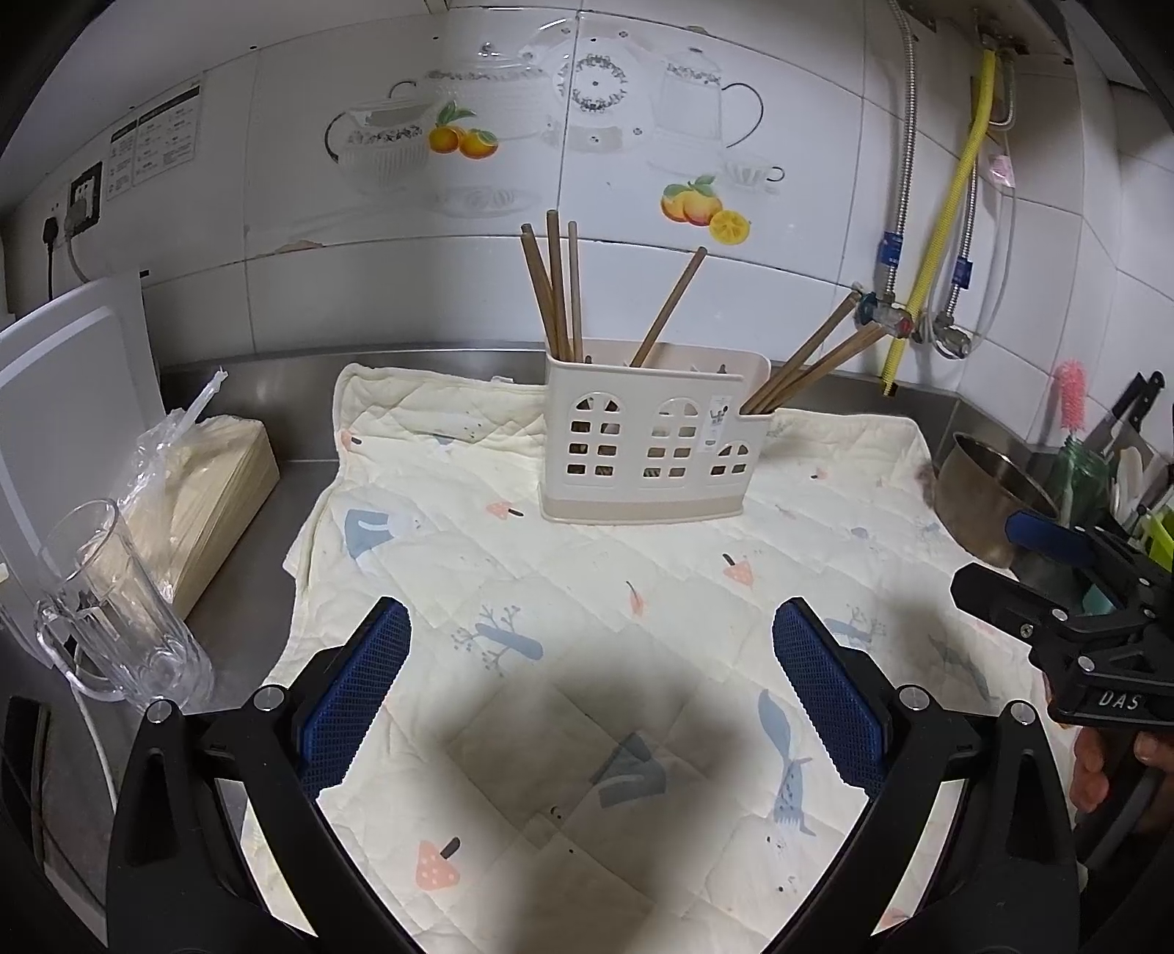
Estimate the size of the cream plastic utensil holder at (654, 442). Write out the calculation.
Real size ≈ 15.4 cm
Edges: (652, 523), (660, 343)
Size in the image = √((660 - 652)² + (523 - 343)²) = 180 px
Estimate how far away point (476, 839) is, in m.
0.161
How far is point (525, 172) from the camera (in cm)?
34.4
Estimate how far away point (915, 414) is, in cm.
53.5
